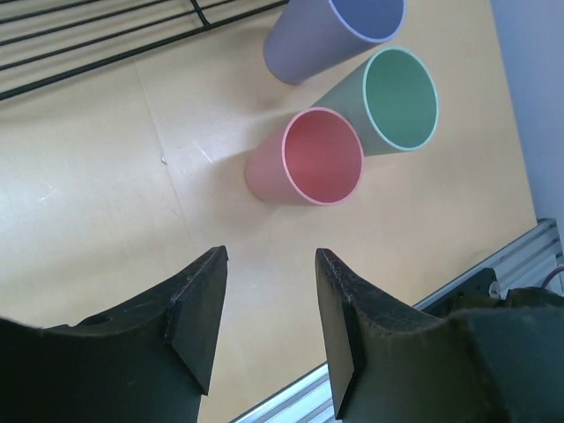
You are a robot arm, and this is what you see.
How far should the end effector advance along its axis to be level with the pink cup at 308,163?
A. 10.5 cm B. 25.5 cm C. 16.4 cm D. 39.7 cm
C.
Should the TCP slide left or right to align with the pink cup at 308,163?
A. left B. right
B.
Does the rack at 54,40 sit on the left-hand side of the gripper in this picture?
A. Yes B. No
A.
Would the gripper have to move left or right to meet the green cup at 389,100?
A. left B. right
B.
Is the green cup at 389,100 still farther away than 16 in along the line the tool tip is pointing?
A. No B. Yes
A.
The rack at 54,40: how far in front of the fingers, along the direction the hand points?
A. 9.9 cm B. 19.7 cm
B.
